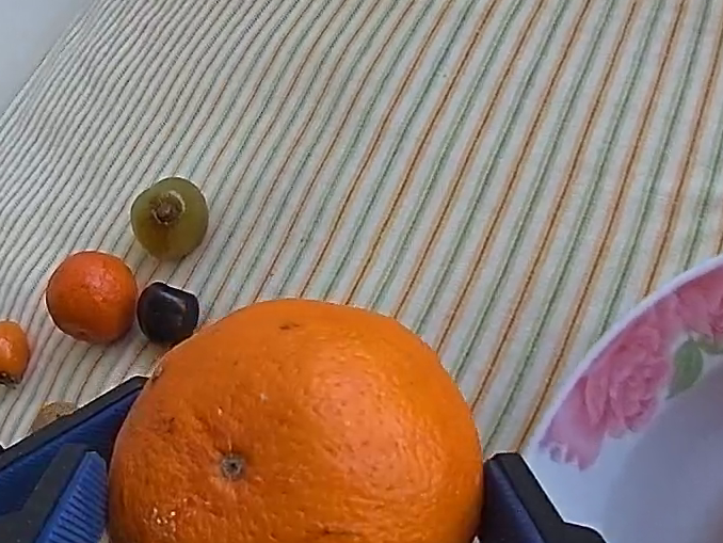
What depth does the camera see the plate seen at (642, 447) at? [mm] 149 mm
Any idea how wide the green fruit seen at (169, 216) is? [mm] 33 mm
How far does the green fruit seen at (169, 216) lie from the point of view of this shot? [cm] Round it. 25 cm
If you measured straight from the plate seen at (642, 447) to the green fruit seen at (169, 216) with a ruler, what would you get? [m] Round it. 0.19 m
